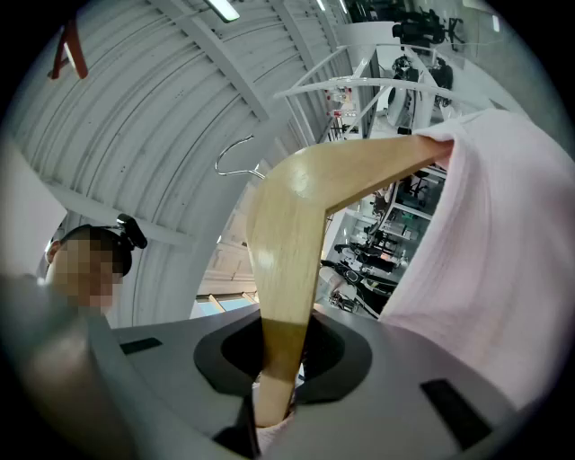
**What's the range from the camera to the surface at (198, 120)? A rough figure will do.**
1.1 m

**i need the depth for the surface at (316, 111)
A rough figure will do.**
1.0 m

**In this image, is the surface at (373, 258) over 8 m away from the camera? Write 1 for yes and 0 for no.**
0

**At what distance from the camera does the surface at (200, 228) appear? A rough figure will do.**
1.5 m

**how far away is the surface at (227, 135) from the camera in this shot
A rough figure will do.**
1.4 m

